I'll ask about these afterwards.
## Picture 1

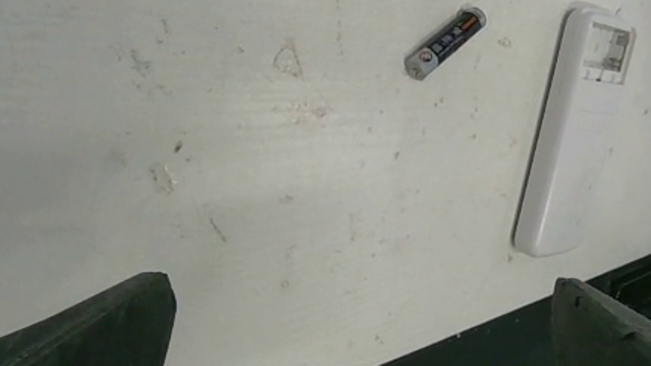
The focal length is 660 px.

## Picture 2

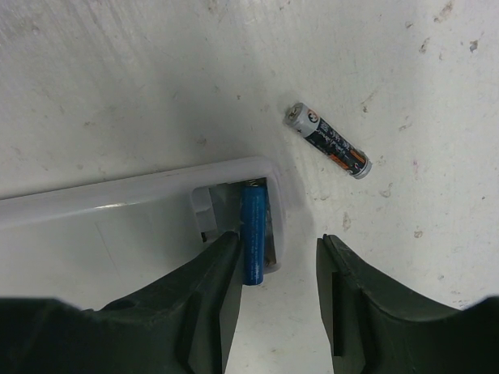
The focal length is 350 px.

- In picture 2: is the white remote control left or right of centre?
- left
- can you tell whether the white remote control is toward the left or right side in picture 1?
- right
